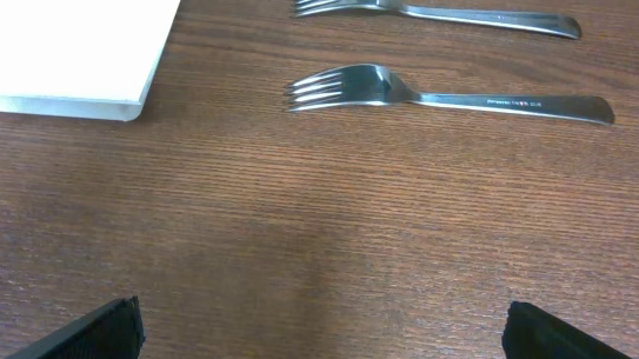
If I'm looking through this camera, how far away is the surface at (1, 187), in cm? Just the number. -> 18
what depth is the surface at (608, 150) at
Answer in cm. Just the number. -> 21
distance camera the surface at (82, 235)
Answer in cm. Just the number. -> 18
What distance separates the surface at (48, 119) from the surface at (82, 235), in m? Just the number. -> 0.07
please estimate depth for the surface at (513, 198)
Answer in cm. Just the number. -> 19
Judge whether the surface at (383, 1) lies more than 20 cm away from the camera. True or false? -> True.
